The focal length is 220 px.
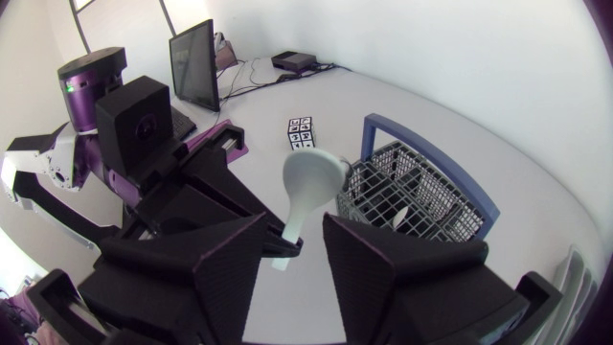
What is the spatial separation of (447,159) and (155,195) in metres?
0.249

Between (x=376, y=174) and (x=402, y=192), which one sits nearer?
(x=402, y=192)

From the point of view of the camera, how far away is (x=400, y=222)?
0.251m

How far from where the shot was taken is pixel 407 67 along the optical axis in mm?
629

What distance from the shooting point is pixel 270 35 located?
125.2 centimetres

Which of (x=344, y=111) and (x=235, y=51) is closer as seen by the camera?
(x=344, y=111)

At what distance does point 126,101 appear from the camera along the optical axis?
0.092 m

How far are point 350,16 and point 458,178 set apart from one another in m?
0.778

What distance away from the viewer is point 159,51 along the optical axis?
185.5cm

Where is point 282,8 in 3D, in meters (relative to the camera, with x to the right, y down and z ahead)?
(-0.085, -0.839, 0.977)

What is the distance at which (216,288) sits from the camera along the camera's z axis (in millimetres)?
62

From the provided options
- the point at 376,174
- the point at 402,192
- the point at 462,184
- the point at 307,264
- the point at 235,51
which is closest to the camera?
the point at 462,184

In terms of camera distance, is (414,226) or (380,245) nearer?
(380,245)

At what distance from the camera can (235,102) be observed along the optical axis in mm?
890

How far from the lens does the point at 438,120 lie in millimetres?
538

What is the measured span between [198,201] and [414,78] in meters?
0.756

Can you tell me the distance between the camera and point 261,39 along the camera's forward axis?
1.379 m

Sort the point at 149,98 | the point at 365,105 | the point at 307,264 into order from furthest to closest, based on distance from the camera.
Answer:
the point at 365,105 → the point at 307,264 → the point at 149,98

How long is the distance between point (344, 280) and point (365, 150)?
24.8cm

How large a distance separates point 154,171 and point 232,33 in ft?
6.894

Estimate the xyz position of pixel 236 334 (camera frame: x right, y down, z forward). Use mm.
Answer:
(-29, 83, 77)

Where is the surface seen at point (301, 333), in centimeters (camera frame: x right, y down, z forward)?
(0.6, 27.2, 26.7)

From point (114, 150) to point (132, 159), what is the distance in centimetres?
1.4
